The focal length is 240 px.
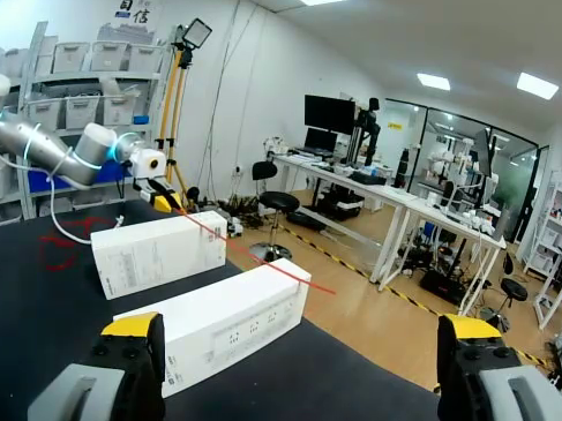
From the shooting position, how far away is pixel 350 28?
101.80 inches

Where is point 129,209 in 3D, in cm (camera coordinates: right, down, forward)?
(-50.1, -0.5, 69.4)

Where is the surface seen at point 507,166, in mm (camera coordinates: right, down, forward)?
(4879, -993, 3514)

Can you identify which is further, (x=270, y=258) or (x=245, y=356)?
(x=270, y=258)

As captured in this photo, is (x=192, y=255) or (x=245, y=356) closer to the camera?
(x=245, y=356)

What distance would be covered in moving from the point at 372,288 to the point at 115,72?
2621 mm

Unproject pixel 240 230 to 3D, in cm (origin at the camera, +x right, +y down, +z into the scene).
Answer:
(-38.5, 18.5, 229.1)

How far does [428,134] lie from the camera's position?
4.509m

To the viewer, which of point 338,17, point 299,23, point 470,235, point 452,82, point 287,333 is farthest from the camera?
point 452,82

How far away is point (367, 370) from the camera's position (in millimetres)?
302

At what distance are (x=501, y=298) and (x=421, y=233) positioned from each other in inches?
57.03

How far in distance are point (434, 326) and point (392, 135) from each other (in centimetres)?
473.5

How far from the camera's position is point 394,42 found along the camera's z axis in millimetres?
2595

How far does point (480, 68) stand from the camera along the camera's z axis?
6.951 ft

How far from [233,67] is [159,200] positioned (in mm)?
2603

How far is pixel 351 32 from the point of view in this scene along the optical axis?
2.727m

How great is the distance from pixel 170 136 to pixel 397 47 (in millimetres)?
3331

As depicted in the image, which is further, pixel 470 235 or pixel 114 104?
pixel 114 104

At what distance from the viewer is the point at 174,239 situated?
420 mm

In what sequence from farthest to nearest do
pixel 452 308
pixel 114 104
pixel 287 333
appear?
pixel 452 308, pixel 114 104, pixel 287 333

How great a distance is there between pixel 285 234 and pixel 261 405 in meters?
2.320

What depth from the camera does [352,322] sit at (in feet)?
4.664

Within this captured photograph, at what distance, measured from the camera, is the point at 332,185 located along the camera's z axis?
131.46 inches
